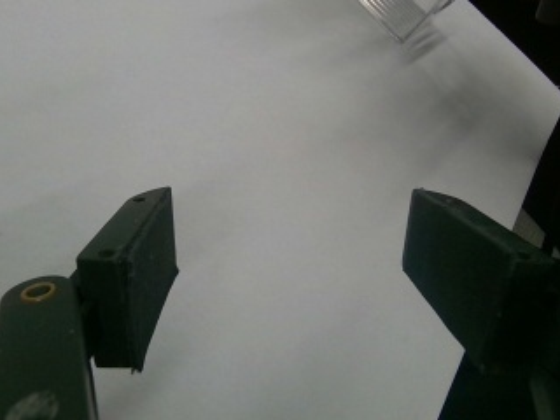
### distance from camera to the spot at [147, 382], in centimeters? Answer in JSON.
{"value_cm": 13.5}

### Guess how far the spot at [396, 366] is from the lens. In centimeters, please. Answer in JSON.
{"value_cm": 19.2}

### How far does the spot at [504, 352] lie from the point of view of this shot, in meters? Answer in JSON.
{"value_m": 0.078}

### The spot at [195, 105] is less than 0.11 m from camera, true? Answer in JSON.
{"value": false}

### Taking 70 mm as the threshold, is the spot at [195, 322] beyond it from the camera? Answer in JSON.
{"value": true}

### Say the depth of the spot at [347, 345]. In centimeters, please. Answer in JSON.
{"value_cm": 18.4}

